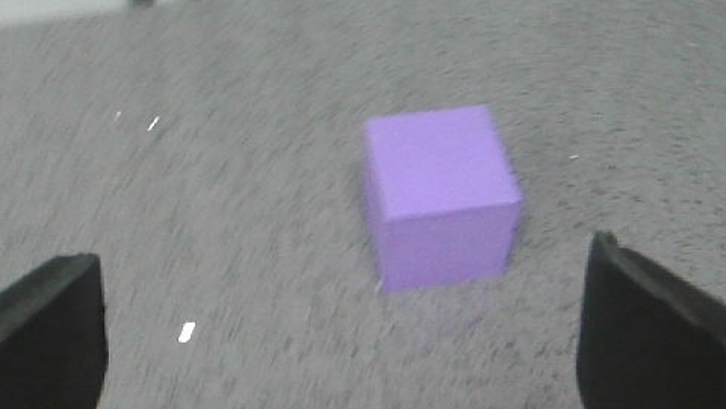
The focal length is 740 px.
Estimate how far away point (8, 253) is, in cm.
38.5
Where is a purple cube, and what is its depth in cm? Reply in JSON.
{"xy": [445, 199], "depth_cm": 32.6}
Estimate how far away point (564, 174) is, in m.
0.411
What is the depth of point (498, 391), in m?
0.327
